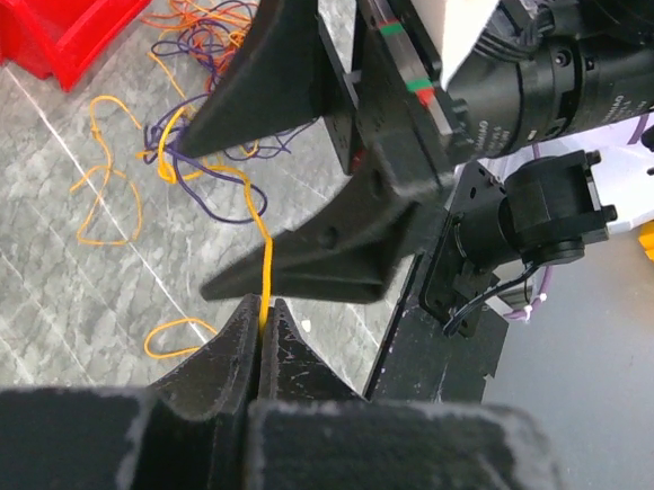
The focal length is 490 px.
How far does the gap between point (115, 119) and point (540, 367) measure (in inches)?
19.12

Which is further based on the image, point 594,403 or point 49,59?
point 594,403

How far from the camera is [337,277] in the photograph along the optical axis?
199mm

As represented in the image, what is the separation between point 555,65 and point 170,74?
322mm

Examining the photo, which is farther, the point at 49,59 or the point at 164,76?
the point at 164,76

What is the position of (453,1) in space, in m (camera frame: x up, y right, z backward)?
(0.063, 0.033, -0.129)

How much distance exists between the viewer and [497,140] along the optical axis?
0.187 m

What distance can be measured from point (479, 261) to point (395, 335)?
121mm

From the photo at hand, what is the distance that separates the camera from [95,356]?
0.314 metres

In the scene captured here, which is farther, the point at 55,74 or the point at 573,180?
the point at 573,180

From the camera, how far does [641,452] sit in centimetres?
58.9

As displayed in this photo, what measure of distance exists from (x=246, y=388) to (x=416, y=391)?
1.283 ft

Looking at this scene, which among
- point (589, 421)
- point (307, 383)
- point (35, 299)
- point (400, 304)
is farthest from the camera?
point (589, 421)

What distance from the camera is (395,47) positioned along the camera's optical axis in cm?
14.5

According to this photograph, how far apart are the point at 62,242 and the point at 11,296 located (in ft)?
0.157

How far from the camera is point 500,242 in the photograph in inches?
18.41

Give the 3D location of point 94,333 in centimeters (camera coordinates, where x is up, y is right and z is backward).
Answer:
(-6.0, -15.8, -31.7)

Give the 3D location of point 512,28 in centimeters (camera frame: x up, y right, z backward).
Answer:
(7.5, 6.4, -17.4)

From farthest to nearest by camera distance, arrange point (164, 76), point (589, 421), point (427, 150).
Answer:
1. point (589, 421)
2. point (164, 76)
3. point (427, 150)

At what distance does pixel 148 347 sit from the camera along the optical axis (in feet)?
1.094

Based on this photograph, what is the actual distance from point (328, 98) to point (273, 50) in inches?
1.52

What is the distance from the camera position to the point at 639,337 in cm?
65.4

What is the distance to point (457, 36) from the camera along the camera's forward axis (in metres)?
0.138
